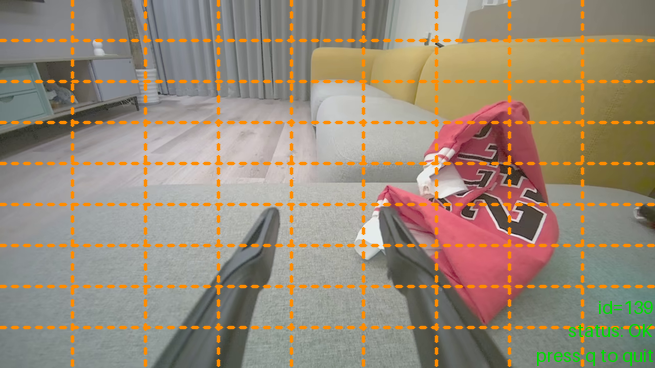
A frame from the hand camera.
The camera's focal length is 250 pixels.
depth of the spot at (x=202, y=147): 63 inches
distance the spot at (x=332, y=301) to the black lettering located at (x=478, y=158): 9 inches
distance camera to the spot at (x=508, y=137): 10 inches
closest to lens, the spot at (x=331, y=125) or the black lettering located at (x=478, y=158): The black lettering located at (x=478, y=158)
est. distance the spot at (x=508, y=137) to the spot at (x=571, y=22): 46 inches
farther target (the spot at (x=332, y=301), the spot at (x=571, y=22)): The spot at (x=571, y=22)
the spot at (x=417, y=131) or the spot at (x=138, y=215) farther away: The spot at (x=417, y=131)
